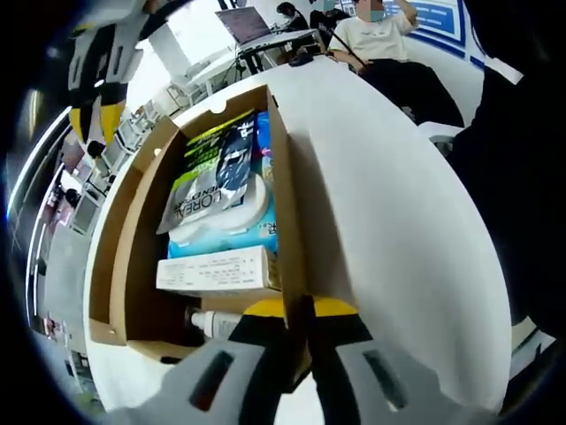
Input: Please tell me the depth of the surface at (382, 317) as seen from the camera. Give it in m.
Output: 0.128 m.
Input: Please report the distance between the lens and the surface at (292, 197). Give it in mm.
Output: Somewhere near 178 mm.
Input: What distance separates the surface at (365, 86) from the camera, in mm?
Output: Roughly 304 mm.
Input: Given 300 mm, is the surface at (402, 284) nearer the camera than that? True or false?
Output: true
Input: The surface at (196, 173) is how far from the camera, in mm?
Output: It's 190 mm away.
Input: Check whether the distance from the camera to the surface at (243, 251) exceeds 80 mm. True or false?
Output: true
